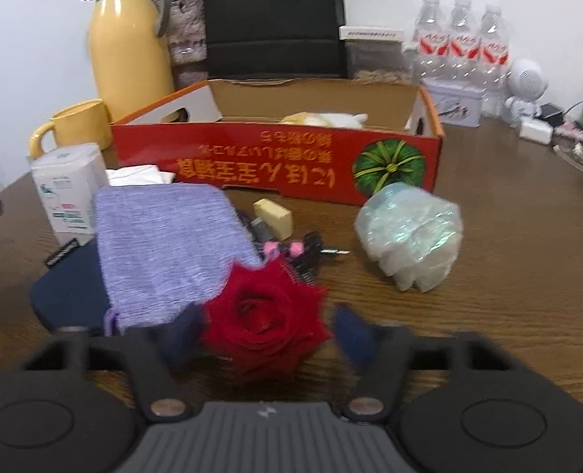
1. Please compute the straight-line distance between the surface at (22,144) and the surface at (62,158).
1204 millimeters
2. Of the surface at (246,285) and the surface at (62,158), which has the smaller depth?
The surface at (246,285)
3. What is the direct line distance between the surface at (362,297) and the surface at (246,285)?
98 millimeters
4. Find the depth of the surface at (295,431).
50 millimeters
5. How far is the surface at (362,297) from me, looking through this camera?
201 millimeters
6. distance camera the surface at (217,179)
310 millimeters
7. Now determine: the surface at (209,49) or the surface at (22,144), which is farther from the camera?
The surface at (22,144)
